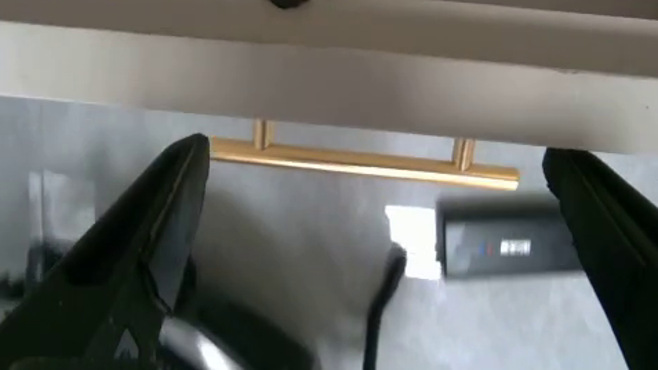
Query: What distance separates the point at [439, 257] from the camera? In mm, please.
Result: 712
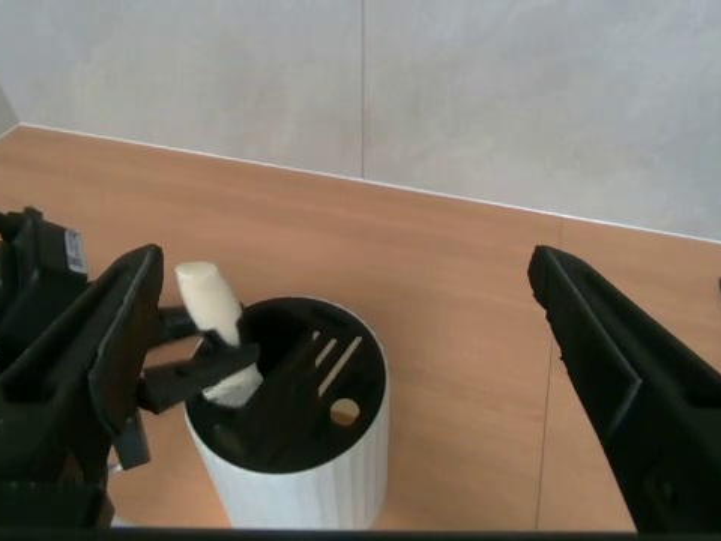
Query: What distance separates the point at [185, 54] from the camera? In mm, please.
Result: 736
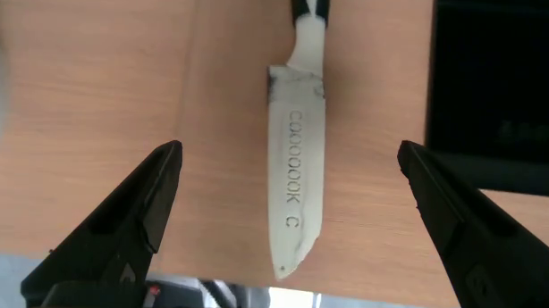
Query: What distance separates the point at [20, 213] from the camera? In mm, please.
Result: 234
